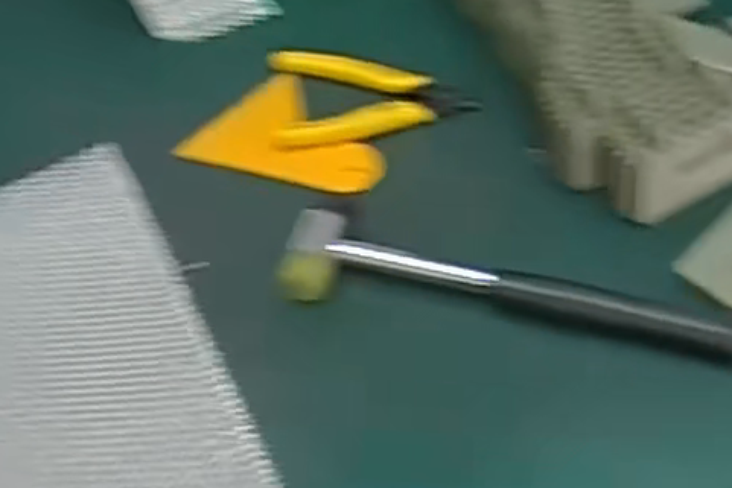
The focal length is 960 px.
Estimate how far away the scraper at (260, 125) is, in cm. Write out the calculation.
Endpoints: (188, 137), (380, 182)
Physical size ~ 11.3 cm
Size in pixels = sqrt((380 - 188)**2 + (182 - 137)**2) = 197 px
Distance = focal length * physical size / size in pixels = 960 * 11.3 / 197 = 55.1 cm
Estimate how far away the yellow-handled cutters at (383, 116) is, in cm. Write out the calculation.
Endpoints: (278, 130), (479, 109)
Physical size ~ 12.2 cm
Size in pixels = sqrt((479 - 278)**2 + (130 - 109)**2) = 202 px
Distance = focal length * physical size / size in pixels = 960 * 12.2 / 202 = 58.0 cm
